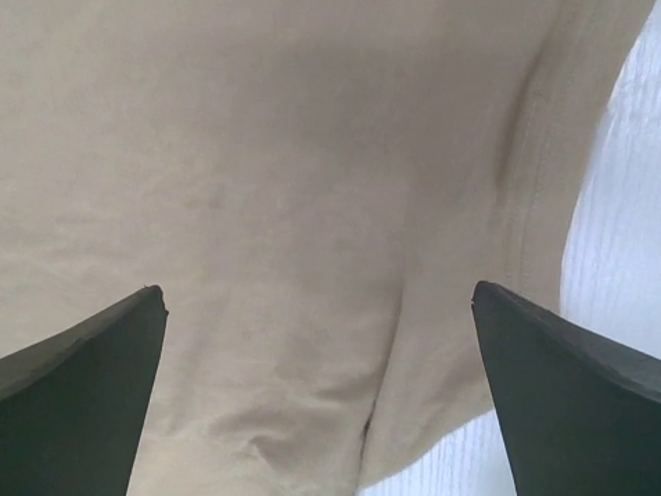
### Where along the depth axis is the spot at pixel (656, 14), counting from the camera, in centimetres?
approx. 17.2 centimetres

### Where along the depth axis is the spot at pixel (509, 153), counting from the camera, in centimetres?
approx. 19.9 centimetres

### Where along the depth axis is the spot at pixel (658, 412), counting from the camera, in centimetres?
approx. 7.0 centimetres

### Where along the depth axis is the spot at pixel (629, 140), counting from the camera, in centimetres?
approx. 18.8 centimetres

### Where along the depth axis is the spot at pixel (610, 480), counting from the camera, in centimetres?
approx. 8.2 centimetres

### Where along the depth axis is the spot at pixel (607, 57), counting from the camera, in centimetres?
approx. 18.0 centimetres

